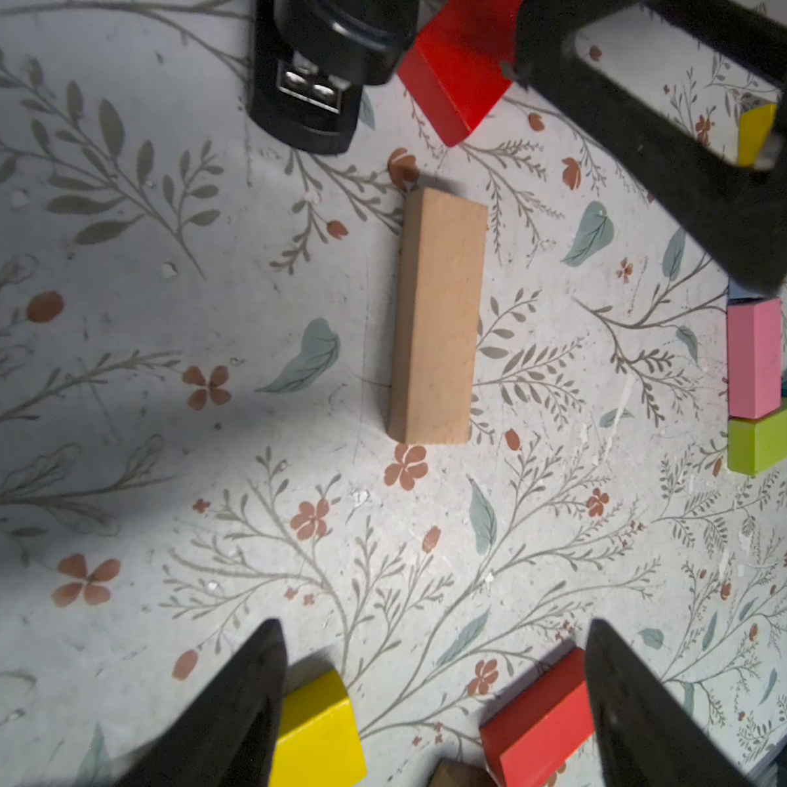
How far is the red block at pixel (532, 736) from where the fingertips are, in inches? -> The gap is 4.9 in.
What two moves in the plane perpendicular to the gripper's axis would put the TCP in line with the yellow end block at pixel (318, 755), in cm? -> Go 3.5 cm left and 6.4 cm down.
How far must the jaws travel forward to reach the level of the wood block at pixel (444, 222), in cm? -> The wood block at pixel (444, 222): 8.3 cm.
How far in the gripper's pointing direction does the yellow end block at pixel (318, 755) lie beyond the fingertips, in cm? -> About 1.0 cm, forward only.
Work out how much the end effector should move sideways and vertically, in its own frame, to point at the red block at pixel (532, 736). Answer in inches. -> Move the gripper 1.6 in right and 4.4 in down.
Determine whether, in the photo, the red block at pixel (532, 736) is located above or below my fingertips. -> The red block at pixel (532, 736) appears below the fingertips in the photo.
